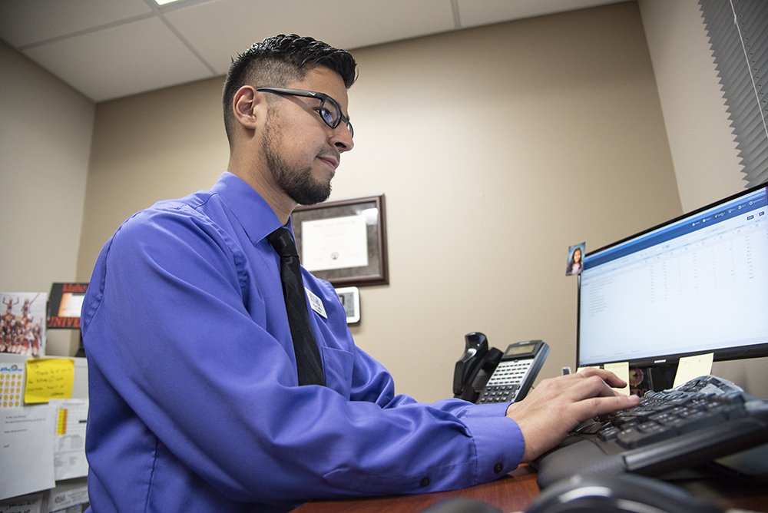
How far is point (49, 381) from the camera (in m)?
1.646
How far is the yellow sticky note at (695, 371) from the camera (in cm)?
86.5
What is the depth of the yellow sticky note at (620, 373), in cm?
106.0
